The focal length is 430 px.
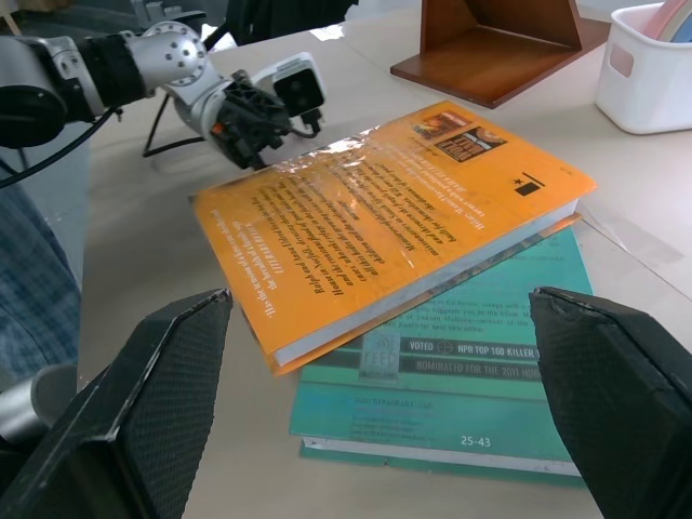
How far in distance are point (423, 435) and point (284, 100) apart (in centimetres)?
33.9

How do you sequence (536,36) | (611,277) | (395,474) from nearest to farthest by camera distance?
1. (395,474)
2. (611,277)
3. (536,36)

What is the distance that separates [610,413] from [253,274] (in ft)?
0.761

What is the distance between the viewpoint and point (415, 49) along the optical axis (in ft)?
2.147

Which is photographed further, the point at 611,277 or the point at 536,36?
the point at 536,36

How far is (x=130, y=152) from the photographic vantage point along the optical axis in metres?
0.552

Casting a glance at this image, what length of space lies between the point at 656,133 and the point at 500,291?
0.281 meters

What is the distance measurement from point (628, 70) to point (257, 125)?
13.06 inches

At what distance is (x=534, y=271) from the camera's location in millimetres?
282

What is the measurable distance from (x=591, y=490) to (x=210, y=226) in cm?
28.9

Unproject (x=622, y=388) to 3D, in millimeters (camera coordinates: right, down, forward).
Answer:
(44, 20, 67)

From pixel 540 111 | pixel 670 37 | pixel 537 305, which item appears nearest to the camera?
pixel 537 305

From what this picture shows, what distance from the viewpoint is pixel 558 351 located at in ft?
0.283

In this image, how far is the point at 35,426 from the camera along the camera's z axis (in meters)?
0.373

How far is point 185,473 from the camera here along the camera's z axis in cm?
7.2

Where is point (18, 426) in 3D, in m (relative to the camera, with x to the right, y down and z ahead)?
(-0.279, 0.146, 0.369)

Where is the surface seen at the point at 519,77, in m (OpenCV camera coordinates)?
(0.219, -0.222, 0.521)

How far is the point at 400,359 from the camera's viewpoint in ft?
0.821

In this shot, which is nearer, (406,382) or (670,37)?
(406,382)

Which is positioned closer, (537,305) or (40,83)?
(537,305)

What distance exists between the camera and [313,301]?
0.257 meters

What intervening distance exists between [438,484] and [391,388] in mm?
53

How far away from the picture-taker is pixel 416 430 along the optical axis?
0.221 metres
